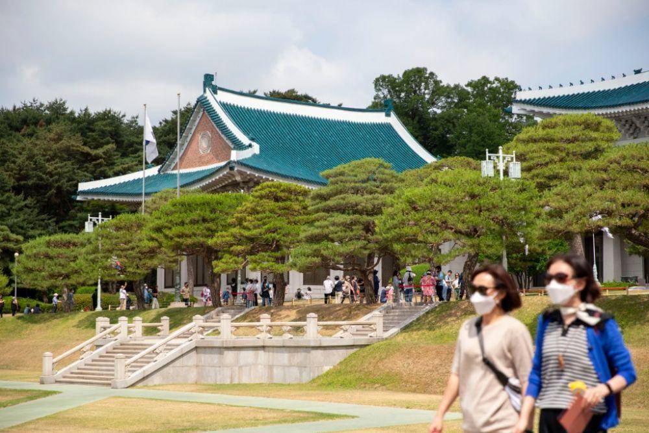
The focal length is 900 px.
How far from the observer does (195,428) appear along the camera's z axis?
14.6 metres

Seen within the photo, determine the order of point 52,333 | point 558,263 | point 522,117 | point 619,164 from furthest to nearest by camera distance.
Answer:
point 522,117, point 52,333, point 619,164, point 558,263

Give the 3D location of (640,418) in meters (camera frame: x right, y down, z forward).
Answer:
(5.64, 3.60, 15.98)

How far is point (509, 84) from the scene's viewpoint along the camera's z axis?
7500 centimetres

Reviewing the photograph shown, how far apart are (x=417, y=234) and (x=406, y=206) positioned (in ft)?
3.24

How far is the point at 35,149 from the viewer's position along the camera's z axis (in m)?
67.9

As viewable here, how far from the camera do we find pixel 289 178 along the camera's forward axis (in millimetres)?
45375

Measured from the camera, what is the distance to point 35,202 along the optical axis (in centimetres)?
6631

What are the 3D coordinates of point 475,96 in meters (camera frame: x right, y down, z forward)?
(12.88, -10.25, 76.50)

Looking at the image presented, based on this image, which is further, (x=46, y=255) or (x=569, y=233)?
(x=46, y=255)

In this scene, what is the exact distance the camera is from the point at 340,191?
1344 inches

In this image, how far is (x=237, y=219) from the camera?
36.5 m

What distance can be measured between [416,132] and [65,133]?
29.2 metres

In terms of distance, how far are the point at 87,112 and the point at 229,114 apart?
30.5 meters

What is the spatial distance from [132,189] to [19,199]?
1560cm

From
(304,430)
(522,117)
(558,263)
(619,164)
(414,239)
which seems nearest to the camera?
(558,263)

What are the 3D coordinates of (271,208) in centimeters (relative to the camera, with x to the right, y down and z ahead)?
(-212, -31, 3591)

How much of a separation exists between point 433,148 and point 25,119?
35.9 meters

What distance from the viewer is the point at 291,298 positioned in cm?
4634

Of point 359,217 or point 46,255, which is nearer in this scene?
point 359,217

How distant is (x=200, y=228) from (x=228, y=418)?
22.5 meters

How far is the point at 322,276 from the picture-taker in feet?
158

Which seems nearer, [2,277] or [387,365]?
[387,365]
